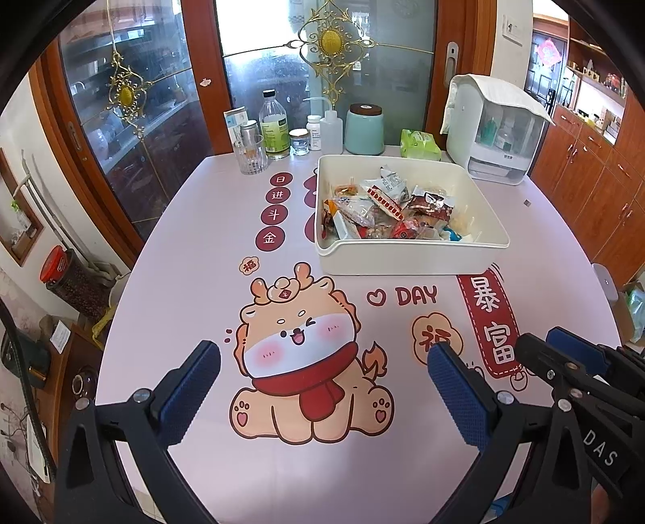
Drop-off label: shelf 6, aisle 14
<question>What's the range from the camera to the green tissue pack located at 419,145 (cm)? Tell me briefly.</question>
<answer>That's 54.6 cm.</answer>
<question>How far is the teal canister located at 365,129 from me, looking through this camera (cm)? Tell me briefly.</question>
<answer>56.2 cm from the camera.</answer>
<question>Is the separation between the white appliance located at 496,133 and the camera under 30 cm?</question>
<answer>No.</answer>
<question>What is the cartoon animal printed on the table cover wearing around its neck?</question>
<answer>A red scarf</answer>
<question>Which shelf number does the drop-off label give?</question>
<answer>Shelf 6</answer>
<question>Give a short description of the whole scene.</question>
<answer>A table with a pale pink cartoon-print cover holds an open bin of wrapped snacks, with bottles, a canister and a white appliance toward the back. Behind it are wood-framed glass doors with gold decorations, and wooden cabinets stand to the right. Black gripper jaws with blue pads reach in from the bottom of the view.</answer>
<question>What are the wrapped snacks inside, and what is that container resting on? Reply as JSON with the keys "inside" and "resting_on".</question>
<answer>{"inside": "cream plastic bin", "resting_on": "table"}</answer>
